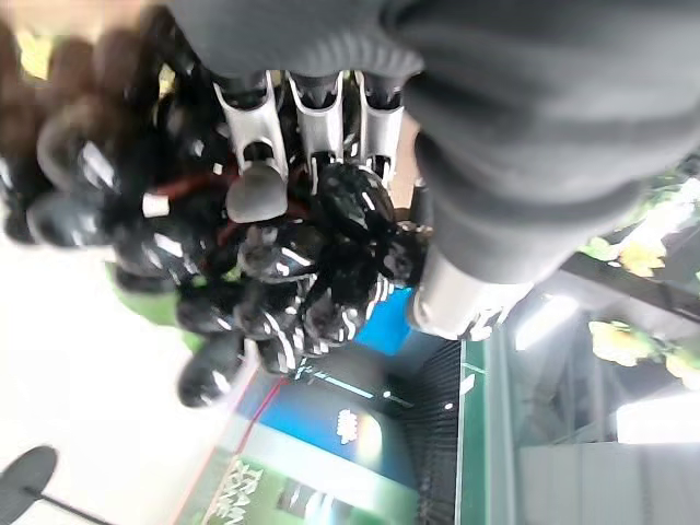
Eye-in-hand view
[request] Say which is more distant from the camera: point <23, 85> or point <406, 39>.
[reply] My answer is point <23, 85>.
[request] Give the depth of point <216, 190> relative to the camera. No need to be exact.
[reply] Approximately 5 inches.
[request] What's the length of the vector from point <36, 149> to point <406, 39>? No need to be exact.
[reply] It comes to 5 inches.
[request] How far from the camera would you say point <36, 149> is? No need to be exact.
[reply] The depth is 4 inches.
